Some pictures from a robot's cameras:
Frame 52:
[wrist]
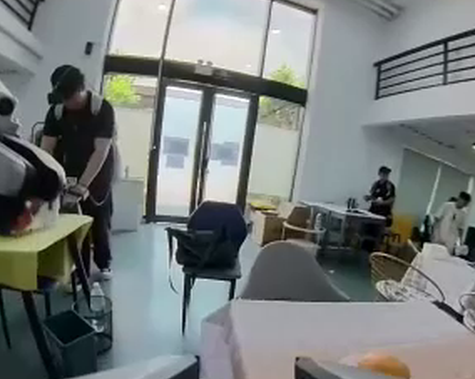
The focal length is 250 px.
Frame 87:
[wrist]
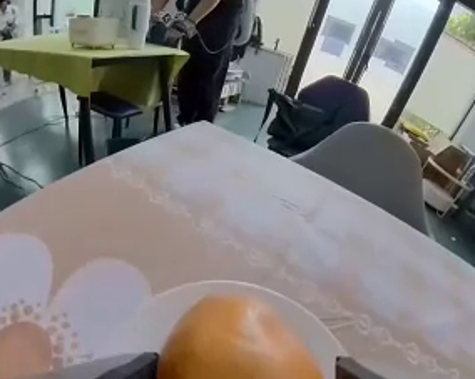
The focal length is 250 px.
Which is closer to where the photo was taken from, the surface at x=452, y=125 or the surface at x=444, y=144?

surface at x=444, y=144

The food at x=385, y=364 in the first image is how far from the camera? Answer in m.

0.30

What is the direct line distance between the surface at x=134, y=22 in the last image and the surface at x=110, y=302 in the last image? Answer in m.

1.20

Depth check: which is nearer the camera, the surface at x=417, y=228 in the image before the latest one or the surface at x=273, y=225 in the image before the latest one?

surface at x=273, y=225 in the image before the latest one

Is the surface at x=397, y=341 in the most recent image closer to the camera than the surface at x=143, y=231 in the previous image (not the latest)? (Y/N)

Y

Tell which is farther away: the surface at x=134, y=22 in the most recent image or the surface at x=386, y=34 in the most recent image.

surface at x=386, y=34 in the most recent image

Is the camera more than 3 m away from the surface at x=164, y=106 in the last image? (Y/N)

N

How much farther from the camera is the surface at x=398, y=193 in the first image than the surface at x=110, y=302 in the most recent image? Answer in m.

4.95

